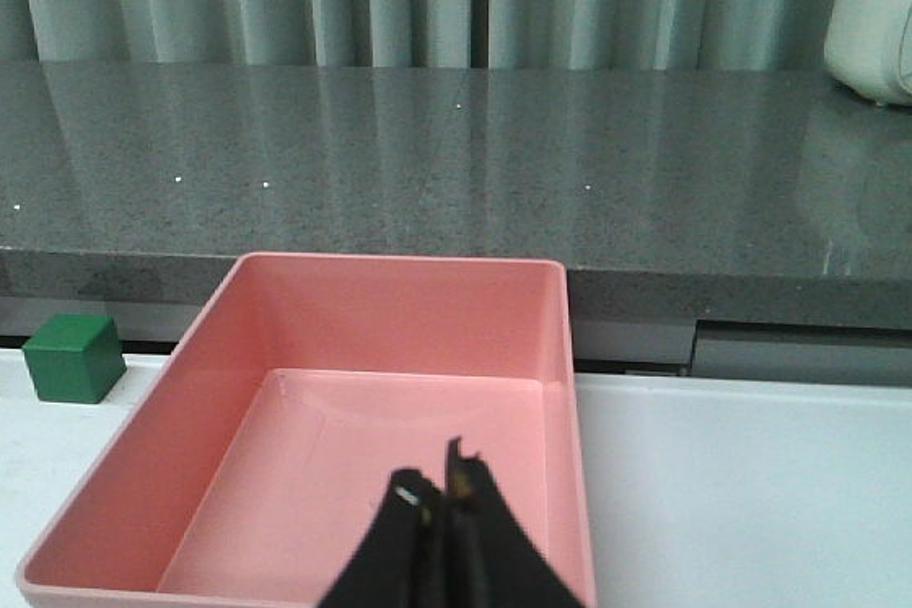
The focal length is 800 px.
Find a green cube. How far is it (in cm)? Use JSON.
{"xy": [75, 359], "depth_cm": 59.0}
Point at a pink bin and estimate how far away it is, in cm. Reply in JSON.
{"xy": [324, 374], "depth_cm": 63.2}
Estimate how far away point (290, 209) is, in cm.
69.4
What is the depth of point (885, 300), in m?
0.574
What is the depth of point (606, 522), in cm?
49.6
